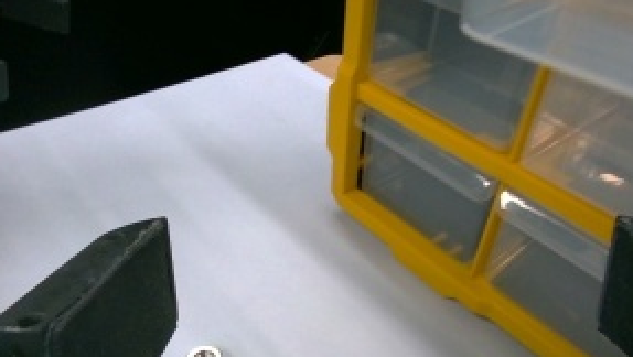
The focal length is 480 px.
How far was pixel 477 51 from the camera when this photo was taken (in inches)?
10.07

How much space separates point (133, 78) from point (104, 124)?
1036 mm

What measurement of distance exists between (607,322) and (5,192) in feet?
1.494

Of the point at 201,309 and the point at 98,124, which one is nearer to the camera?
the point at 201,309

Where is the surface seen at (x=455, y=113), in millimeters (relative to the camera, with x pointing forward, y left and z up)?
(280, -82, 38)

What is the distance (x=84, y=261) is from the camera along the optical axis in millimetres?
77

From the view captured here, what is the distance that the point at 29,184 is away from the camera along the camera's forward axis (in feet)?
1.393

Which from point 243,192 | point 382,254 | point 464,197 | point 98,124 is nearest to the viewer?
point 464,197

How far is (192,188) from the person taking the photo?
42.5cm

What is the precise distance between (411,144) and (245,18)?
148.4cm

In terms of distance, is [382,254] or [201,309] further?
[382,254]

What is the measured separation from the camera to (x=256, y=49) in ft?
5.758

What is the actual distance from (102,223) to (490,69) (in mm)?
307

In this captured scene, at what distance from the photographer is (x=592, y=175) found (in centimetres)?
22.5

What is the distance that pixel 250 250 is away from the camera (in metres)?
0.366

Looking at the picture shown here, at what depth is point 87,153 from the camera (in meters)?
0.465

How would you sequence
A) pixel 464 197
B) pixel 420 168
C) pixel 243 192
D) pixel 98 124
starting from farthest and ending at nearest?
pixel 98 124
pixel 243 192
pixel 420 168
pixel 464 197

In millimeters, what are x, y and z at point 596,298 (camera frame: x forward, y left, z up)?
(250, -153, -66)

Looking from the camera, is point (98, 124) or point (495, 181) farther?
point (98, 124)

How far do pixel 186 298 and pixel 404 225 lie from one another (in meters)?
0.163

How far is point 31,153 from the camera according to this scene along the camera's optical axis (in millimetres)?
463

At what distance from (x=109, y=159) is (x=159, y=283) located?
1.328 ft

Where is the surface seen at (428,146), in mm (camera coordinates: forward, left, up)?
(295, -70, 19)
